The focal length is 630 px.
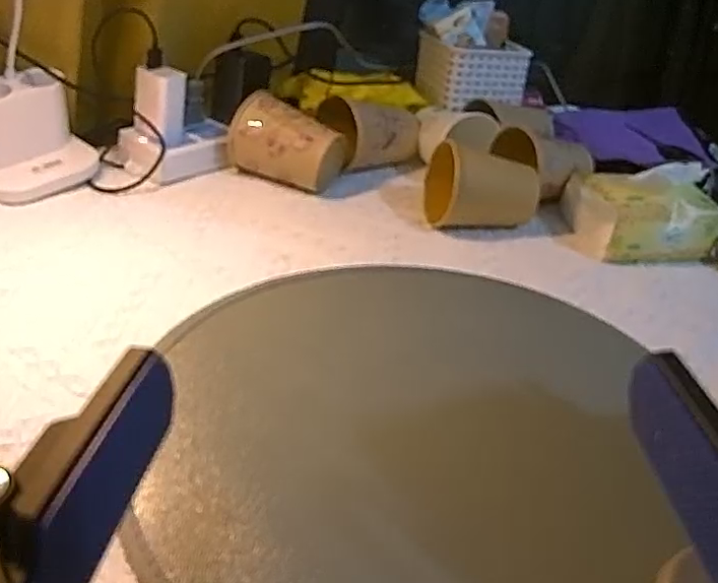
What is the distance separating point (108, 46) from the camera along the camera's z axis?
489mm

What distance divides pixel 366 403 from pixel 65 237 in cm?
24.3

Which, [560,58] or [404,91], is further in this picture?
[560,58]

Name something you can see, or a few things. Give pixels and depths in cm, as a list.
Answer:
- round grey mat [432, 480]: 27.2 cm

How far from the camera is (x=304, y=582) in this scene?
22.0 cm

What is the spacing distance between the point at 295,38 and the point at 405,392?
424 millimetres

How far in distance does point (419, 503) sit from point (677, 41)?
1.112 meters

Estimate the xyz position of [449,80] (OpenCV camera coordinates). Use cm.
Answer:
(9.1, -21.2, 60.0)

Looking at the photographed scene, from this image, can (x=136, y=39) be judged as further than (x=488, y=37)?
No

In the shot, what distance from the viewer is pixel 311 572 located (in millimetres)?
225

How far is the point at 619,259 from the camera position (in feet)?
1.540

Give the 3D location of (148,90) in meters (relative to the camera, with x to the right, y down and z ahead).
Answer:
(-0.181, -0.165, 0.488)

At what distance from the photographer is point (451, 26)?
59.5 cm

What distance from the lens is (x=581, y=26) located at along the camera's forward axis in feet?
3.300

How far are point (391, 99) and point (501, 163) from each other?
17.5 cm

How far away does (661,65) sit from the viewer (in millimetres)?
1079

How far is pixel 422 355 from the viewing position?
0.350 metres

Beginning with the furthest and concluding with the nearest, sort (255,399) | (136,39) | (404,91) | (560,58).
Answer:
(560,58) > (404,91) > (136,39) > (255,399)
